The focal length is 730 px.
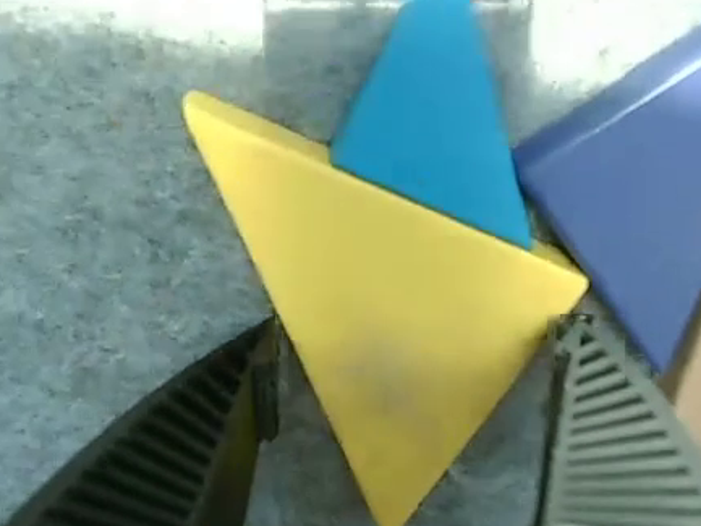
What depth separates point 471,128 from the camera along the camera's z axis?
0.109 m

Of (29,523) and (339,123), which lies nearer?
(29,523)

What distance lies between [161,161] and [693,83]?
0.080m

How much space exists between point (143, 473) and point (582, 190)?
7.5 centimetres

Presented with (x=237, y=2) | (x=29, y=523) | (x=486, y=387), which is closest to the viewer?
(x=29, y=523)

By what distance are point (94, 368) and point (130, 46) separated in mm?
63

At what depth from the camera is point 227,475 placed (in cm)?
10.3

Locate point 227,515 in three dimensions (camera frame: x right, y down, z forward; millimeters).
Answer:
(-17, 36, 104)

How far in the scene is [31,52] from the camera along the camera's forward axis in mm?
107

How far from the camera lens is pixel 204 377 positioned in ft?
0.368

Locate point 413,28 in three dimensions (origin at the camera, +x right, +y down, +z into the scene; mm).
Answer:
(9, -33, 102)

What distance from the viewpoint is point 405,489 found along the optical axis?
0.470ft

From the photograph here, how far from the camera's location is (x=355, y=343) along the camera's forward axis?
0.126 metres

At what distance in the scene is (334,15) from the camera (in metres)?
0.104

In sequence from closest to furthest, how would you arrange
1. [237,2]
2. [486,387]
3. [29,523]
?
[29,523], [237,2], [486,387]

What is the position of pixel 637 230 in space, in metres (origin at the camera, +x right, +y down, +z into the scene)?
(0.045, -0.005, 0.117)

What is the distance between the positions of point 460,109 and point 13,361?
0.312ft

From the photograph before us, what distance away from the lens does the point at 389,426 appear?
0.444 ft

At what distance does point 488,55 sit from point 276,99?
0.032m

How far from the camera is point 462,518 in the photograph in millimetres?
159

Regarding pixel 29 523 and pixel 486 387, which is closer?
pixel 29 523

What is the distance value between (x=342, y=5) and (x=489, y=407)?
74 mm

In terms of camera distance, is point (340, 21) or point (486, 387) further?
point (486, 387)
